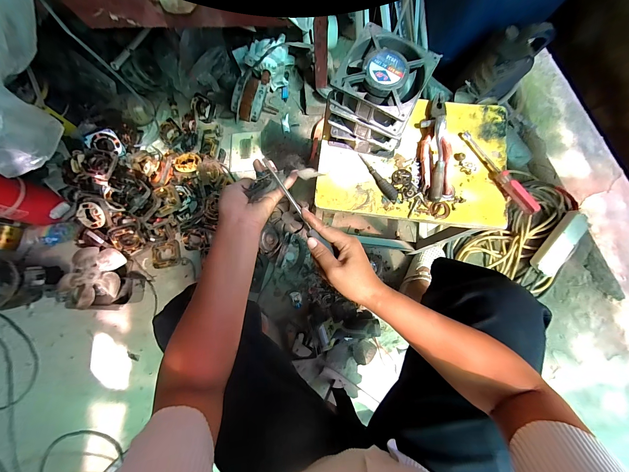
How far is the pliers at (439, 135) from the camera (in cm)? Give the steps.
Opposite edges: (440, 93), (434, 202)
Real size across the view ≈ 19.2 cm
Apparent size = √((440 - 434)² + (202 - 93)²) = 109 px
Focal length ≈ 270 px
Depth = focal length × real size / apparent size = 270 × 19.2 / 109 = 47.6 cm
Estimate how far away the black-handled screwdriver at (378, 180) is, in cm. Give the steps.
Opposite edges: (358, 155), (398, 195)
Real size across the view ≈ 9.9 cm
Apparent size = √((398 - 358)² + (195 - 155)²) = 57 px
Depth = focal length × real size / apparent size = 270 × 9.9 / 57 = 46.9 cm
